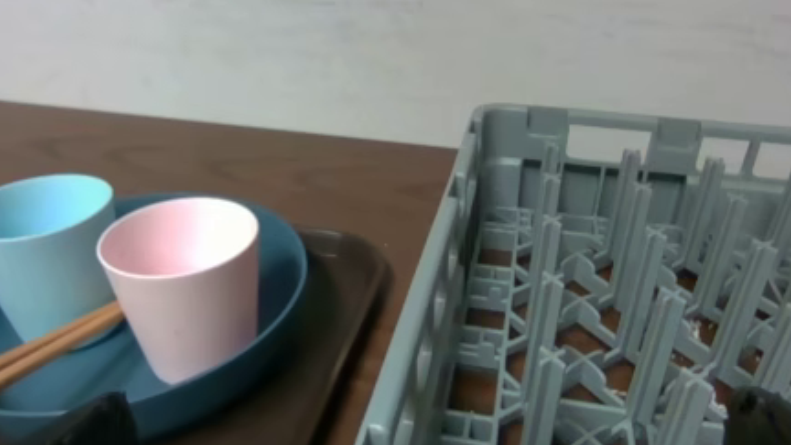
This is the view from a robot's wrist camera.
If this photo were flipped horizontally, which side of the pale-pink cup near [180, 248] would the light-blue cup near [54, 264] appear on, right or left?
right
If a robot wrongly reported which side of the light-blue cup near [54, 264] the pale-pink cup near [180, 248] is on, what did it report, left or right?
left
